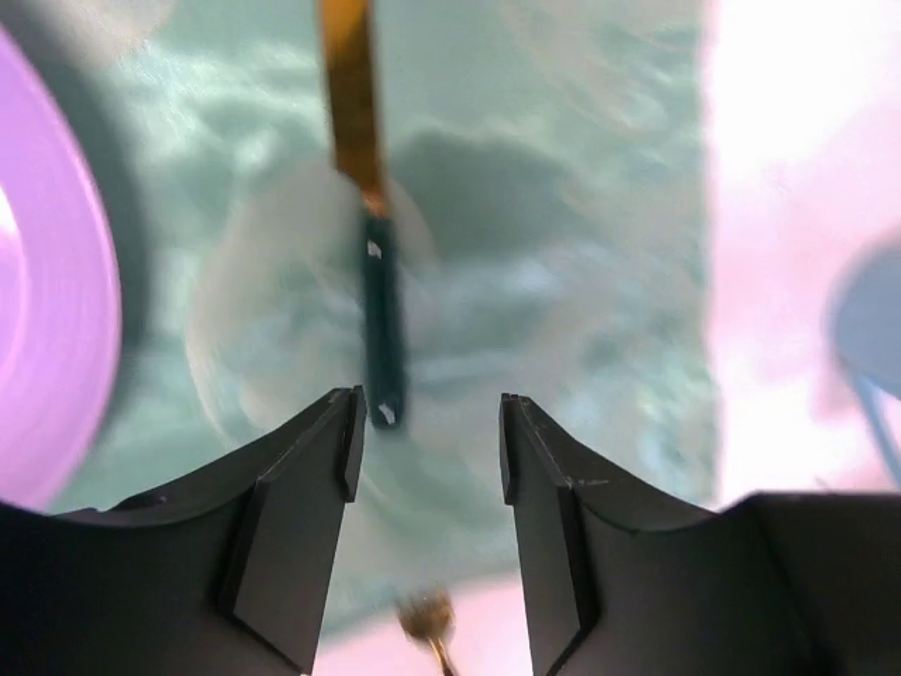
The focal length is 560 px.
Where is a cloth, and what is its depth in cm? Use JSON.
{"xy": [542, 120], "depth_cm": 18.7}
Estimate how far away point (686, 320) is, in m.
0.234
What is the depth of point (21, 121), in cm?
13.9
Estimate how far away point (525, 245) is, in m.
0.199
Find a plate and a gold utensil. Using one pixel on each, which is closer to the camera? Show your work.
Plate: at (61, 313), depth ≈ 15.7 cm
Gold utensil: at (427, 616), depth ≈ 25.0 cm
Comparison: 15.7 < 25.0
Answer: plate
